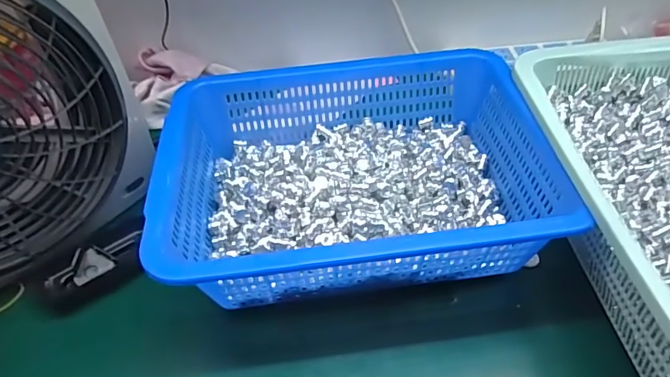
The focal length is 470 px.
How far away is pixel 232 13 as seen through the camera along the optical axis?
650 millimetres

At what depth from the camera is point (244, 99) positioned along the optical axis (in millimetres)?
524

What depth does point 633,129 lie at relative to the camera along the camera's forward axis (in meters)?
0.47

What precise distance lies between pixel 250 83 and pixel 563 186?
1.085 feet

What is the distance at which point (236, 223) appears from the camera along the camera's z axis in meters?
0.44

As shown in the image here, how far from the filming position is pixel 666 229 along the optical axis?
0.34m

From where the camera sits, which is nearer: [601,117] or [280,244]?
[280,244]

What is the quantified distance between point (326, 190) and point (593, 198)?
0.709ft

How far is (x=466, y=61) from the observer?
1.707ft

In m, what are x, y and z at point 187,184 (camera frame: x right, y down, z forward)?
(-0.134, -0.003, 0.430)

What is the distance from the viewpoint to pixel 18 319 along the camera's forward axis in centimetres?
43.2

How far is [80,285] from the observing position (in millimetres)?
446

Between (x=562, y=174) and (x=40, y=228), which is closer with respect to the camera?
(x=562, y=174)

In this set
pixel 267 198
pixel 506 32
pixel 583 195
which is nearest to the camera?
pixel 583 195

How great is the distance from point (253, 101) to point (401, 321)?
0.931 feet

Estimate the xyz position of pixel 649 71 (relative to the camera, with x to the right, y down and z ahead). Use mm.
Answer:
(334, -123, 495)

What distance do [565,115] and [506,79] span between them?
75mm

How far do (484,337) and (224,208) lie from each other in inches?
10.45

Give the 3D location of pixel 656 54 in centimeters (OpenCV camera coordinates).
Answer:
(33.9, -14.0, 49.3)

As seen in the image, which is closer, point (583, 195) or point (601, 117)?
point (583, 195)

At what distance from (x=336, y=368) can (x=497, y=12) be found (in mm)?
594

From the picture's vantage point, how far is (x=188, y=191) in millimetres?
431

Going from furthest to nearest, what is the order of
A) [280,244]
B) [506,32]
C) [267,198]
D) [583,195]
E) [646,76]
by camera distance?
[506,32] > [646,76] > [267,198] > [280,244] > [583,195]
